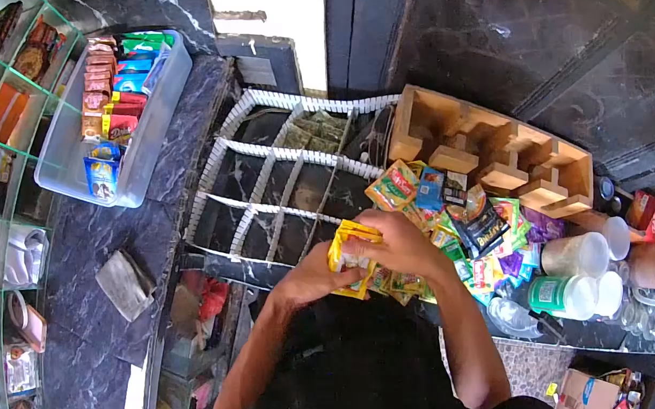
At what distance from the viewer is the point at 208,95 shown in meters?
0.556

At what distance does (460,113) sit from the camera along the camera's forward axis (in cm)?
58.5

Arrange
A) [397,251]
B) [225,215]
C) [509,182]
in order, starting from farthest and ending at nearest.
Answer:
[225,215] → [509,182] → [397,251]

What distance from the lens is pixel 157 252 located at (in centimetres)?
50.0

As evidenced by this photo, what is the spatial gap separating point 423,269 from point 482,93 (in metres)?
0.457

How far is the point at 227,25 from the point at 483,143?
600mm

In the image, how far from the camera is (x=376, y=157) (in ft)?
2.161

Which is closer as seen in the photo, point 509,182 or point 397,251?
point 397,251

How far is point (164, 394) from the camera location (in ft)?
2.960

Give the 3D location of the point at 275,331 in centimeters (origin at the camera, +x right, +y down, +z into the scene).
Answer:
(-7.3, 17.7, 43.2)

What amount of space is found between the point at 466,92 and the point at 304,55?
1.172ft

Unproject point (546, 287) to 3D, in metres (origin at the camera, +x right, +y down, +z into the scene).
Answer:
(0.486, 0.173, 0.595)

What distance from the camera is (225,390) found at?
14.98 inches

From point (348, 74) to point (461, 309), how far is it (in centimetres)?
47.7

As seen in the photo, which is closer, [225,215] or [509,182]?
[509,182]

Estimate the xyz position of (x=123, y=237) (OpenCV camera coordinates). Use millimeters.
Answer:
(-366, 54, 509)

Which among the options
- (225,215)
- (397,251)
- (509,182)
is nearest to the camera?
(397,251)

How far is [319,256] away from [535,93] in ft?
1.568

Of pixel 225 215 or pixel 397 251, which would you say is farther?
pixel 225 215

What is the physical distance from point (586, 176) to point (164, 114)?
864 millimetres

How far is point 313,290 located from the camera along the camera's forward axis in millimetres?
441

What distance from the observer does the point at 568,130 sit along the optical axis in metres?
0.581

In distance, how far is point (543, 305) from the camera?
1.908 ft
